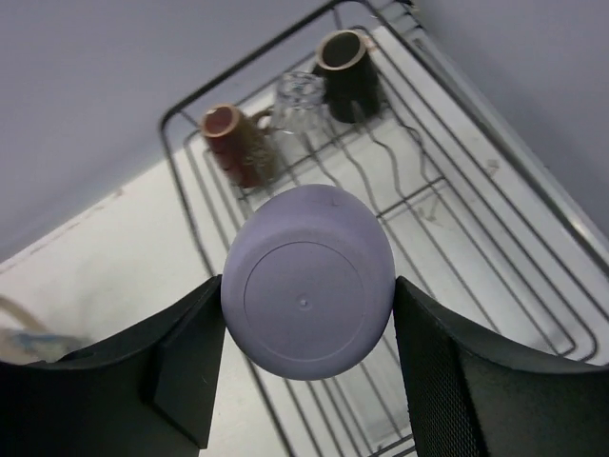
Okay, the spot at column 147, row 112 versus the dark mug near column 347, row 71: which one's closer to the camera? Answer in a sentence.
Comparing the spot at column 147, row 112 and the dark mug near column 347, row 71, the smaller distance from the camera belongs to the dark mug near column 347, row 71.
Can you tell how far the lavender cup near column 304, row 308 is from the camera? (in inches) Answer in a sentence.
The distance from the camera to the lavender cup near column 304, row 308 is 4.6 in.
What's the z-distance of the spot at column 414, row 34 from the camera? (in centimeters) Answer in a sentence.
Relative to the camera, the spot at column 414, row 34 sits at a depth of 48.7 cm.
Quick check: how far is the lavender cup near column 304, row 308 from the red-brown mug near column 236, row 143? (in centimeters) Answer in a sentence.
A string stretched from the lavender cup near column 304, row 308 to the red-brown mug near column 236, row 143 would measure 30.3 cm.
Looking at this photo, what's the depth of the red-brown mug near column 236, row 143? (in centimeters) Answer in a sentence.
The red-brown mug near column 236, row 143 appears at a camera distance of 38.5 cm.
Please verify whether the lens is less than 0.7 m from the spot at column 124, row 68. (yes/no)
Yes.
